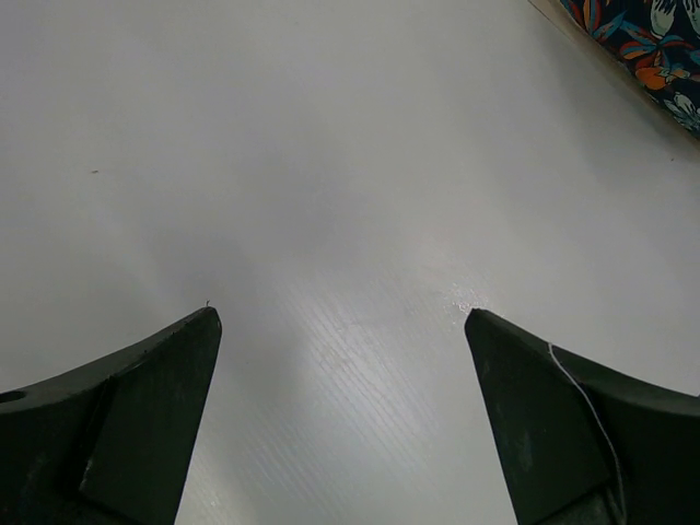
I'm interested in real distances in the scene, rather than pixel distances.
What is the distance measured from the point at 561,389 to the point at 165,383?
91mm

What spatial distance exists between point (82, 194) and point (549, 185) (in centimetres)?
37.0

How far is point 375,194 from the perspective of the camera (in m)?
0.334

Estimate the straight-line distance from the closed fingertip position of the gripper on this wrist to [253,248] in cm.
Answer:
17.1

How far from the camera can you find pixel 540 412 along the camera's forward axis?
94 mm

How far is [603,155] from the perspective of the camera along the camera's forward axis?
0.402 meters

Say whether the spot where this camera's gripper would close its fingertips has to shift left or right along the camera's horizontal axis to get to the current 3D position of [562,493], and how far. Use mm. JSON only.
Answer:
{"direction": "right", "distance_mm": 44}

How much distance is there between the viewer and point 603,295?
0.378 meters

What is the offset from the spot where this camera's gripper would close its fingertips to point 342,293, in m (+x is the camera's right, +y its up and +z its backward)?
(-0.005, -0.001, -0.166)

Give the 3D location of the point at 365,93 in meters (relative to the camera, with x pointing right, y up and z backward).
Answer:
(0.011, 0.140, -0.345)

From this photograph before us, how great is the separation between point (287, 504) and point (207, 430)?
74 millimetres

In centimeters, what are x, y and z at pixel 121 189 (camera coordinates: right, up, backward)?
(-15.5, 5.2, -28.5)

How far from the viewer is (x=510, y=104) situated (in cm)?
38.2

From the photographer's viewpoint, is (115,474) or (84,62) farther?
(84,62)

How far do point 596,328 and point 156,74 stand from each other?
0.409 m

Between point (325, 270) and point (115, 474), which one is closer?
point (115, 474)

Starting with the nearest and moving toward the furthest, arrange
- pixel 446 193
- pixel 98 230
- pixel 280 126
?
1. pixel 98 230
2. pixel 280 126
3. pixel 446 193

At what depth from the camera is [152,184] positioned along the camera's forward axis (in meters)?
0.291

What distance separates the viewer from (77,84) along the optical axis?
288mm

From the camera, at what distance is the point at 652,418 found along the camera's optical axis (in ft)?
0.196

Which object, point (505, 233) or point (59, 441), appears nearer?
point (59, 441)

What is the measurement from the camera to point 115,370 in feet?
0.295

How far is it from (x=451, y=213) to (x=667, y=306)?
0.772 ft

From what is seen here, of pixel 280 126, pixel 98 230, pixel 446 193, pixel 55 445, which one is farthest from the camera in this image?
pixel 446 193

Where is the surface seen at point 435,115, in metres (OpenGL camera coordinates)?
(0.071, 0.128, -0.359)

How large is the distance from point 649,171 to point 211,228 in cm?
41.4

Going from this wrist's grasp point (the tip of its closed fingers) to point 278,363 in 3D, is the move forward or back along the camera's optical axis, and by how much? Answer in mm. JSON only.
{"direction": "forward", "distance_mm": 147}
